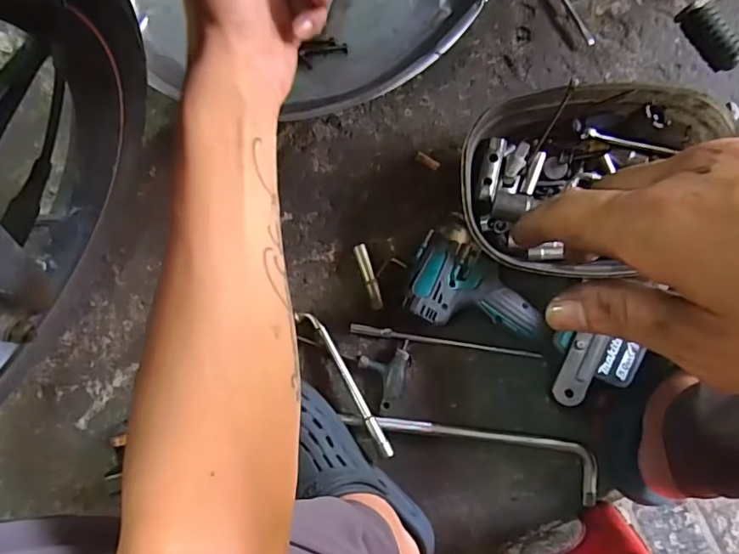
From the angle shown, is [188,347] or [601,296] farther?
[188,347]

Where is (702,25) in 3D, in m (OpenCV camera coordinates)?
(0.208, -0.157, 0.333)

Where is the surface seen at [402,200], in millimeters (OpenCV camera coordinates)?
(38, -89, 620)

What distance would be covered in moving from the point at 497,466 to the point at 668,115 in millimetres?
415

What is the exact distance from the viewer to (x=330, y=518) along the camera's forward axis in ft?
1.51

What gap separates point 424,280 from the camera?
55.0 cm

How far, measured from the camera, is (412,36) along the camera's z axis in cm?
61.8

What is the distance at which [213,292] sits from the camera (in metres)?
0.26

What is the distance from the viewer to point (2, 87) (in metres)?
0.38

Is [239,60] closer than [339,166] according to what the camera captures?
Yes

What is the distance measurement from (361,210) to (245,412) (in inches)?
15.51

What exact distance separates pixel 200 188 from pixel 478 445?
456mm

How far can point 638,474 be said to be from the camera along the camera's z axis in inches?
21.11

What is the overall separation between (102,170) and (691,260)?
54.7cm

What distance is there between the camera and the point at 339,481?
52.7cm

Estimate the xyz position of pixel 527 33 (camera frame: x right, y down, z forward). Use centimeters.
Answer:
(18.3, -28.1, 61.6)

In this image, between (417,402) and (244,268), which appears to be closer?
(244,268)

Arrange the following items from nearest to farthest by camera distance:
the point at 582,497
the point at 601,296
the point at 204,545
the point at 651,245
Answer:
the point at 651,245 → the point at 601,296 → the point at 204,545 → the point at 582,497

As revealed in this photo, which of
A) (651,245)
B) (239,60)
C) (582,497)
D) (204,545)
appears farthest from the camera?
(582,497)

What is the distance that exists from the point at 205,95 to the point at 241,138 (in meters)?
0.03

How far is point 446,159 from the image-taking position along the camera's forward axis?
24.24 inches

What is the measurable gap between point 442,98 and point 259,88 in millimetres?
384

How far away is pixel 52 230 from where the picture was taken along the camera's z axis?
1.878ft
